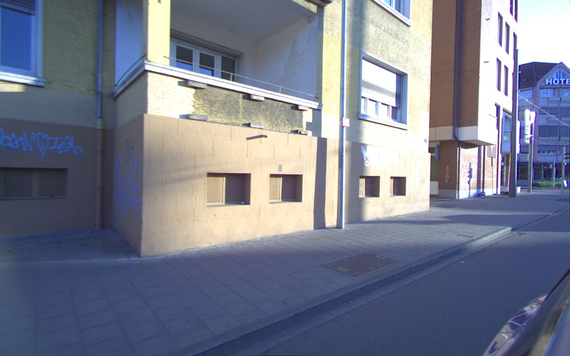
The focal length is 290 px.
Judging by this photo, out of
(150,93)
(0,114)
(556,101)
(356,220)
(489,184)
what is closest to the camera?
(150,93)

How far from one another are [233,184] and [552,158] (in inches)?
2423

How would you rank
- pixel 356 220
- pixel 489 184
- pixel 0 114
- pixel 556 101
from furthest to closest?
pixel 556 101, pixel 489 184, pixel 356 220, pixel 0 114

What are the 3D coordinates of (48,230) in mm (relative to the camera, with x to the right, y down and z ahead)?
(-4587, 1063, 5818)

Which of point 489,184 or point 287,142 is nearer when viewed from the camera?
point 287,142

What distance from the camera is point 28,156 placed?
560 centimetres

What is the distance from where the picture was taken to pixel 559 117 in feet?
155

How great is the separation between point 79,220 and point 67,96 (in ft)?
8.08

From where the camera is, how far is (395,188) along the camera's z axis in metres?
9.78

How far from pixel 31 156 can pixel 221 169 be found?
12.1ft

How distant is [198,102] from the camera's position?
204 inches

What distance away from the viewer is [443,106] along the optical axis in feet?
55.1

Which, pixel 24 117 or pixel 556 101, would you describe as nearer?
pixel 24 117

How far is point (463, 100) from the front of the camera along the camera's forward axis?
16.7 meters

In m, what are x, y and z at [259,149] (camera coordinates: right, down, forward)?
(-0.44, -0.48, 5.95)

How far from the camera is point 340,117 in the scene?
741 centimetres

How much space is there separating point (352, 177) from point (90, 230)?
621cm

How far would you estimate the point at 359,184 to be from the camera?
8.11 meters

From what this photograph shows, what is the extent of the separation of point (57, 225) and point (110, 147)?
5.95 ft

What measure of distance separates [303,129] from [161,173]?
3280 millimetres

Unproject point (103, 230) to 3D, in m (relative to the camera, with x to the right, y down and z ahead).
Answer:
(-3.69, 1.10, 6.11)

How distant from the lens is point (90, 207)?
246 inches
